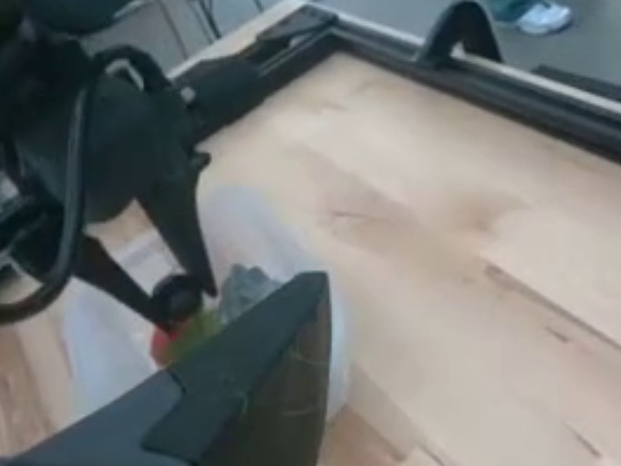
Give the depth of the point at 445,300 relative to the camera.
The camera is 39.3 cm from the point at 445,300.
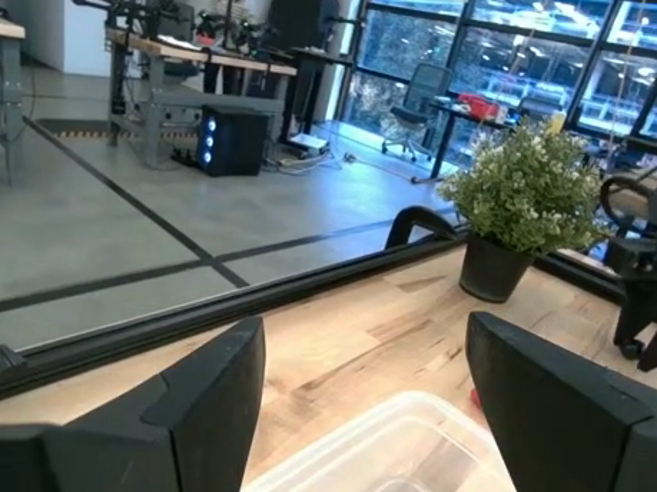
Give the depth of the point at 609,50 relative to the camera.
The camera is 373.0 cm from the point at 609,50.
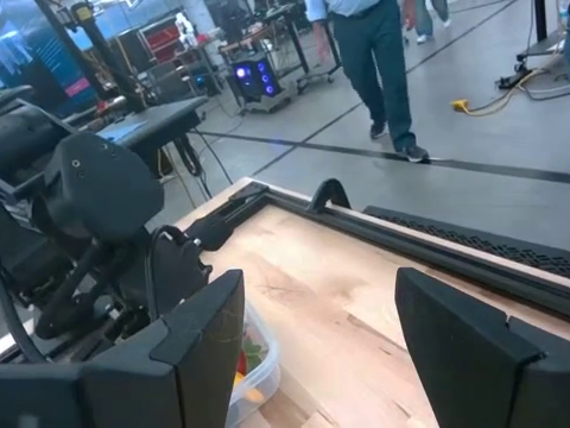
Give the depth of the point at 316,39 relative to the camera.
The camera is 513.1 cm from the point at 316,39.
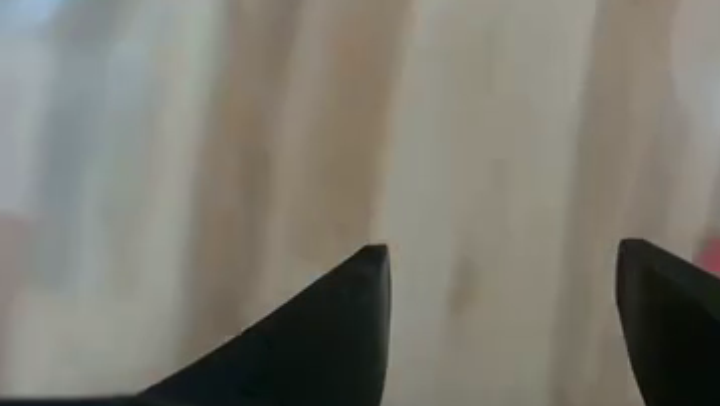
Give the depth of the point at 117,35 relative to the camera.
The camera is 25.9 cm from the point at 117,35.
